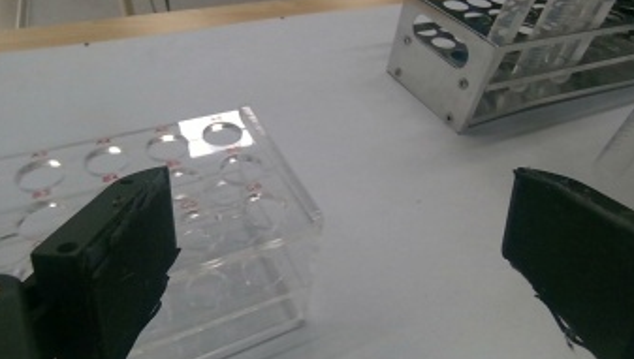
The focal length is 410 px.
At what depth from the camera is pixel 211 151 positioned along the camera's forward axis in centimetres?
16.9

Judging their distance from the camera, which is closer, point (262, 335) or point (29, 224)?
point (29, 224)

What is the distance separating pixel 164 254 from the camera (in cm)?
8.9

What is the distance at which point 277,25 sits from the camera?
42.8cm

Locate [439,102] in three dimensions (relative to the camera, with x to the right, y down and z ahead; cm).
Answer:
(9.6, -6.1, 32.7)

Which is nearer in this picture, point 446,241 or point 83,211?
point 83,211

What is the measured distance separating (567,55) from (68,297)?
1.170 feet

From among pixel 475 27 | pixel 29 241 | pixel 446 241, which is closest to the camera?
pixel 29 241

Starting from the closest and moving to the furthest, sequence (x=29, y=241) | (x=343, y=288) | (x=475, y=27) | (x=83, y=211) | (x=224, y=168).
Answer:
(x=83, y=211), (x=29, y=241), (x=224, y=168), (x=343, y=288), (x=475, y=27)

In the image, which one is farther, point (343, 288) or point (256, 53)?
point (256, 53)

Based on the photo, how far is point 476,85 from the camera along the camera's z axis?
0.954ft

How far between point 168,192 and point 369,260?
0.496 ft

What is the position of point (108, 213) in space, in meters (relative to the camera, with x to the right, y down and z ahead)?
(-0.038, 0.006, 0.072)

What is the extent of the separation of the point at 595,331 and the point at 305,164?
8.23 inches

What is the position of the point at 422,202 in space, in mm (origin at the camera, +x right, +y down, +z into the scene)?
(66, 14, 260)

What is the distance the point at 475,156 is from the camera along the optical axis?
29.9 centimetres

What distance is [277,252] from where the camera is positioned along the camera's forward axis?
0.144 m

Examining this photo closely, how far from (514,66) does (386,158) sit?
0.110m

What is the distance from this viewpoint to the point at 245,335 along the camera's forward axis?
0.183 metres

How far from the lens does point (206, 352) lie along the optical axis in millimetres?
175

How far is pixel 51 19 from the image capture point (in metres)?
1.867

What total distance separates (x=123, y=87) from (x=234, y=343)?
23.3 cm

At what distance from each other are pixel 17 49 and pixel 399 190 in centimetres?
39.0
